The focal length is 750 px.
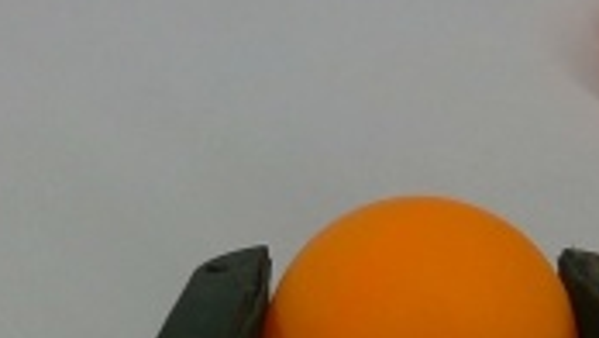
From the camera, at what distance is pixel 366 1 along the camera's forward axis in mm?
212

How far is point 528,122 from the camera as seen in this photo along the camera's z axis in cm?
18.7

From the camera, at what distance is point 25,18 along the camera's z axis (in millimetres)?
206

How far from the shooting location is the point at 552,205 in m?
0.17

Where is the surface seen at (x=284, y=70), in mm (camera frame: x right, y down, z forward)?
(-4, -25, 196)

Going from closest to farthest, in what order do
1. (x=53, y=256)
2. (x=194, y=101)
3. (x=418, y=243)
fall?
(x=418, y=243)
(x=53, y=256)
(x=194, y=101)

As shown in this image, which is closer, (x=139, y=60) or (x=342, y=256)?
(x=342, y=256)

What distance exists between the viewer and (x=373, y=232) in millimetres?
80

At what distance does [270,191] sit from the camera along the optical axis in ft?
0.57

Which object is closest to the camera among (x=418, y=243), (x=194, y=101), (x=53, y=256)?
(x=418, y=243)

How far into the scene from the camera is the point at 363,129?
18.5 cm

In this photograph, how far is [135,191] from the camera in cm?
17.4

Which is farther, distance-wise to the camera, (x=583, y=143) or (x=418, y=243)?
(x=583, y=143)

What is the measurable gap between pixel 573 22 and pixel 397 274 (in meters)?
0.16

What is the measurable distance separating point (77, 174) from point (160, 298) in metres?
0.04

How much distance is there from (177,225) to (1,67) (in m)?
0.07

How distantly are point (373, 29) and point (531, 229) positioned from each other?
0.233ft

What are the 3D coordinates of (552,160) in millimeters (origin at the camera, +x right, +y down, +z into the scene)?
(62, -2, 180)

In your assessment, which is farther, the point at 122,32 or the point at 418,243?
the point at 122,32

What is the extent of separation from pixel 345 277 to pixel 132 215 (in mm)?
102

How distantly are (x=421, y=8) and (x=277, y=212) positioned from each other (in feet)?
0.25

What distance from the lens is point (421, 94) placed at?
0.19 m

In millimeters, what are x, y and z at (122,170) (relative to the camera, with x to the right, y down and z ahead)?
(-41, 1, 177)
